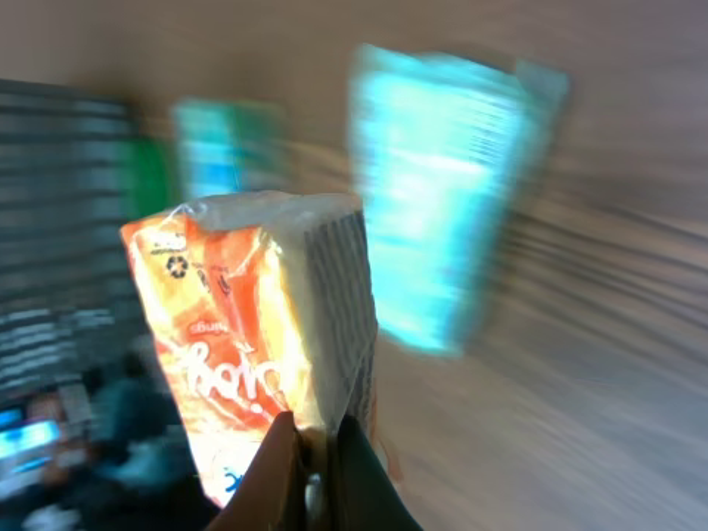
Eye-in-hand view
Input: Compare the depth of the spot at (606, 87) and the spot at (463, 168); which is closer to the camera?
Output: spot at (606, 87)
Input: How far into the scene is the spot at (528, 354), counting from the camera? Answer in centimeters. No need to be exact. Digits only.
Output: 20
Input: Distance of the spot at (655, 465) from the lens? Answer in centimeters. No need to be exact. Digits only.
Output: 17
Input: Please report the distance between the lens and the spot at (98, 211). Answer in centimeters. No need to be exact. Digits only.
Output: 56
